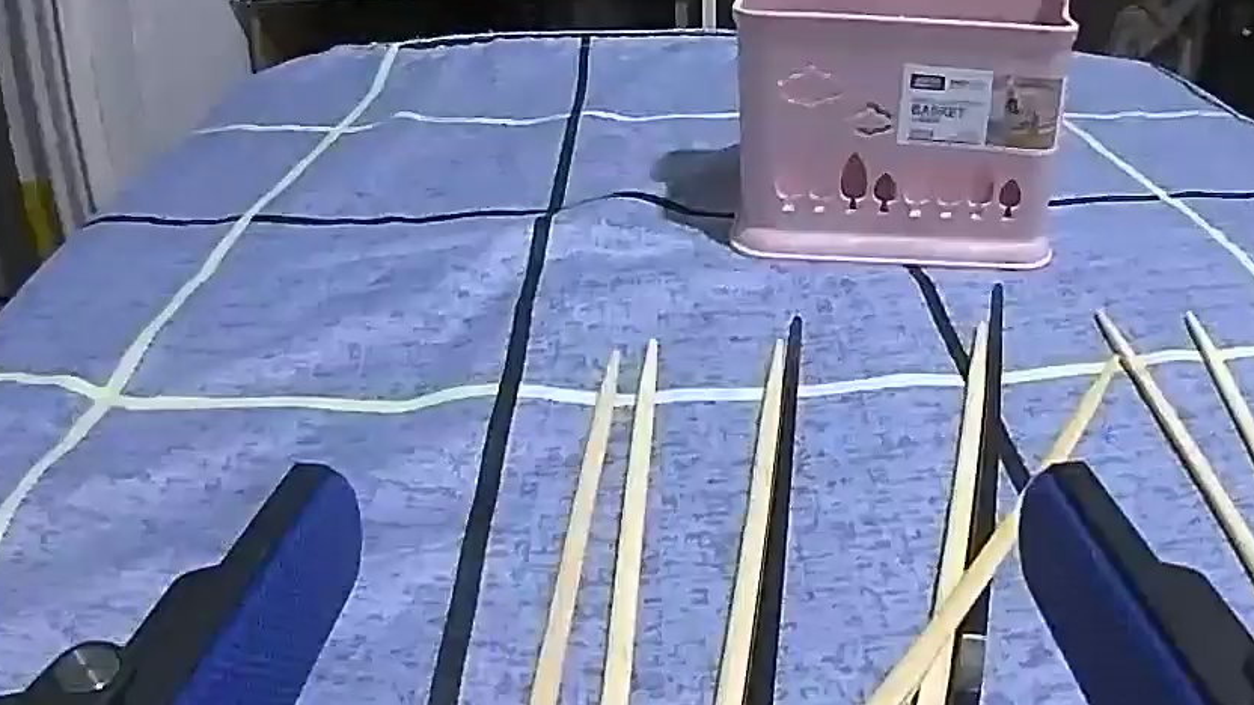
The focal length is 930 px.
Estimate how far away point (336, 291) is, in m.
0.372
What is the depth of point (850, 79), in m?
0.379
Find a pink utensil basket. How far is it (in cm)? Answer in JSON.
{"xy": [900, 57], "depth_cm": 37.2}
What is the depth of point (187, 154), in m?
0.539
